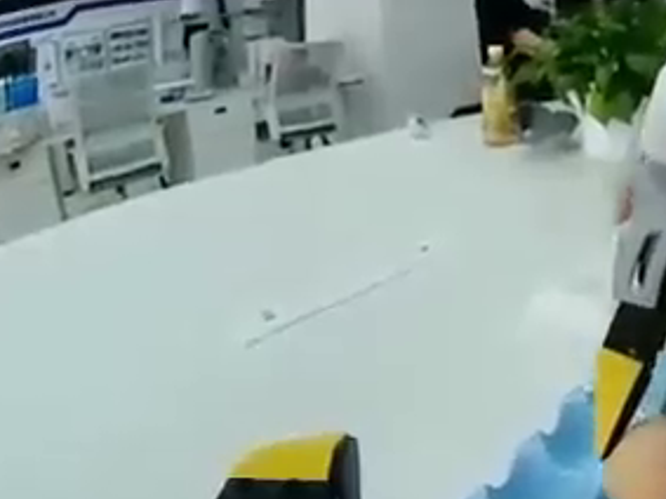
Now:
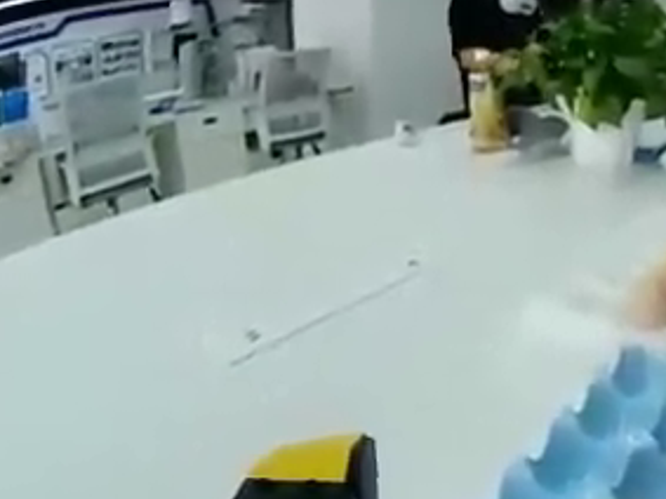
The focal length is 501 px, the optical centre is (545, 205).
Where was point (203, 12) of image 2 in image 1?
[214, 3]
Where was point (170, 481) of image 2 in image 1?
[183, 455]
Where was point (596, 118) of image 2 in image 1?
[607, 114]
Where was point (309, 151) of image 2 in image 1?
[318, 142]
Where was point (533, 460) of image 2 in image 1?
[545, 434]
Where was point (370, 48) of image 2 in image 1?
[382, 41]
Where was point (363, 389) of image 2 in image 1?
[376, 369]
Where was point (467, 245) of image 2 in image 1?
[478, 234]
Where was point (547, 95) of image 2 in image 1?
[559, 90]
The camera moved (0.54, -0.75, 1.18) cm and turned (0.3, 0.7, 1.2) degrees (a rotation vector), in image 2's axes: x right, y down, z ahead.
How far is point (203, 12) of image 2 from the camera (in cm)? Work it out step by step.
Same point in image 1: (214, 3)
Lens distortion: too large to triangulate
Depth by eye ≈ 432.4 cm
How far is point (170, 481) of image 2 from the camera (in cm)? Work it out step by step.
Same point in image 1: (183, 455)
Lens distortion: too large to triangulate
Depth by eye ≈ 21.1 cm
